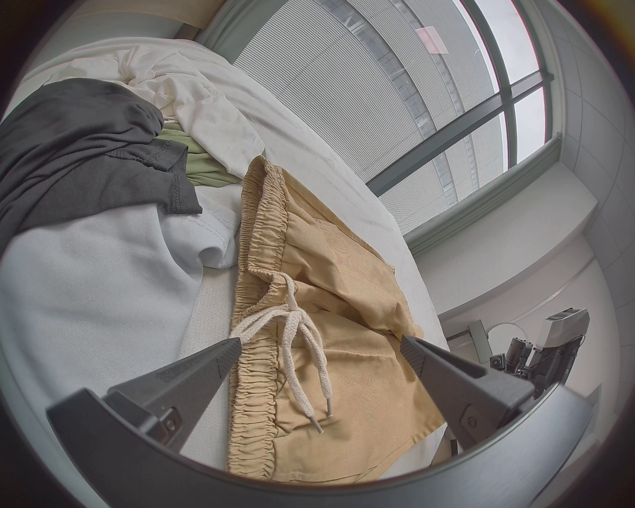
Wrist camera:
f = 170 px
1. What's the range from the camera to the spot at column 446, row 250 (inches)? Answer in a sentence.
The distance from the camera to the spot at column 446, row 250 is 66 inches.
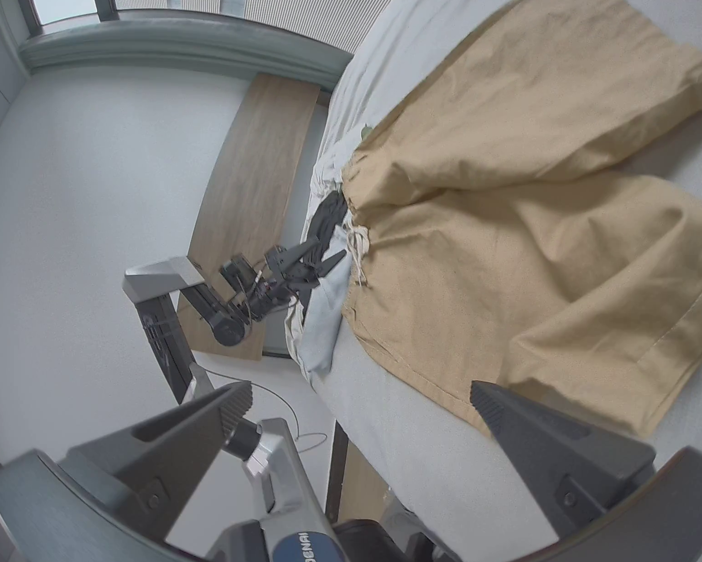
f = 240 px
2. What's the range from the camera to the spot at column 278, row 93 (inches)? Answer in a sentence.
The distance from the camera to the spot at column 278, row 93 is 42 inches.
